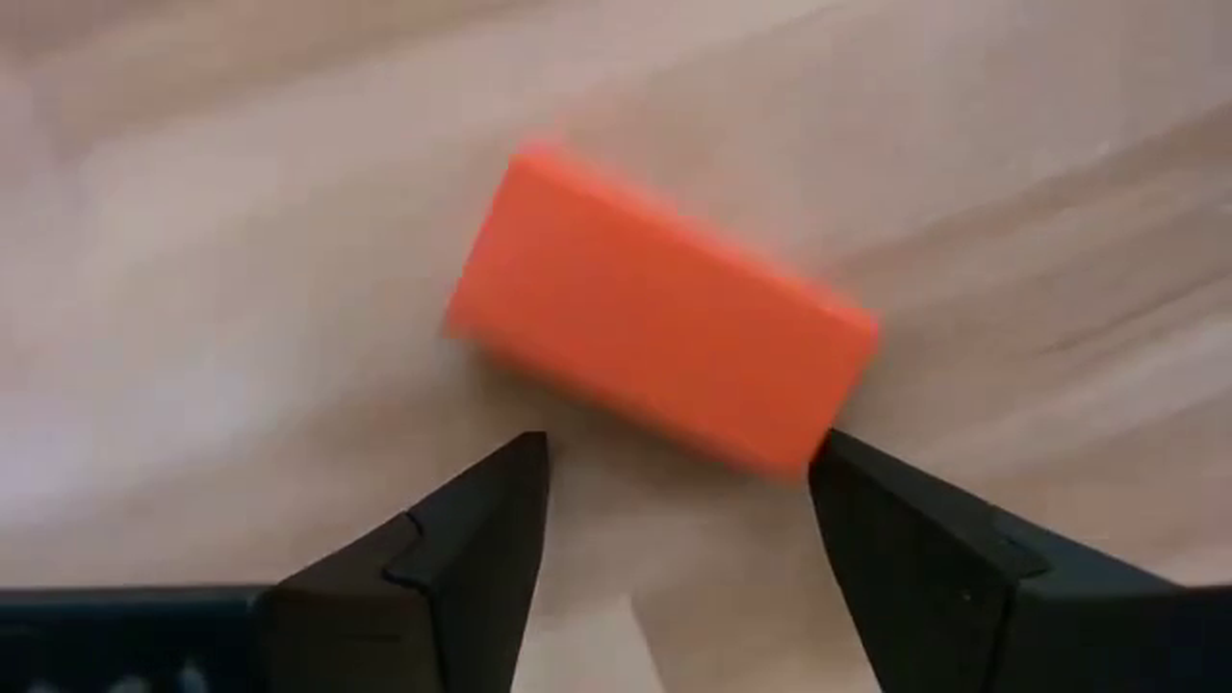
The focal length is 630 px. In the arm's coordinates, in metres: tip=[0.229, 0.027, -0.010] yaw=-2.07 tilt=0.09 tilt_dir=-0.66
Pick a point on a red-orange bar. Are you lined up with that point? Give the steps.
Red-orange bar: pixel (661, 332)
Where the gripper would land: (684, 441)
Gap right in the picture ≈ -0.007 m
Gap up in the picture ≈ 0.025 m
Picture right, in the arm's axes = (cos(yaw), sin(yaw)) = (cos(-2.07), sin(-2.07)) = (-0.479, -0.878)
Picture up, in the arm's axes = (-sin(yaw), cos(yaw)) = (0.878, -0.479)
Move = gap right × picture right + gap up × picture up = -0.007 × (-0.479, -0.878) + 0.025 × (0.878, -0.479) = (0.025, -0.006) m
Goal = tip + move = (0.229, 0.027) + (0.025, -0.006) = (0.254, 0.021) m
Length of the move = √(0.025² + (-0.006)²) = 0.026 m
Lined up (within 0.02 m)? 0.026 ≥ 0.02, so no
